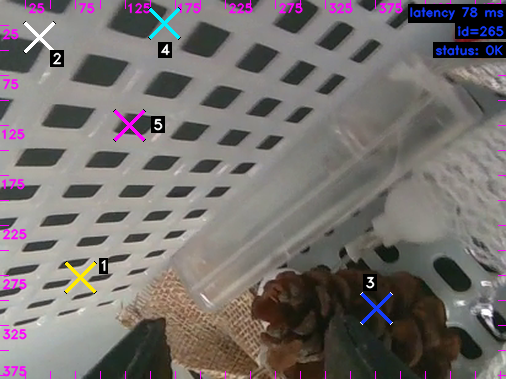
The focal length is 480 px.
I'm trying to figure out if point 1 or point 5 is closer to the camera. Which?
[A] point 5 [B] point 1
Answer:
A
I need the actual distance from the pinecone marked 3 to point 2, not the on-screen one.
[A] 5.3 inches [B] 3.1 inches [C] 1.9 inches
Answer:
B
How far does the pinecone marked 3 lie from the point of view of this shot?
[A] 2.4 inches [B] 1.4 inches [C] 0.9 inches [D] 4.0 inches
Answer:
D
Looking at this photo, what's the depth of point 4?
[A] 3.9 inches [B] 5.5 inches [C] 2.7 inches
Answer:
C
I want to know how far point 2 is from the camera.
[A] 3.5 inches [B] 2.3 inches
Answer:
B
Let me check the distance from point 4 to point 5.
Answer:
0.9 inches
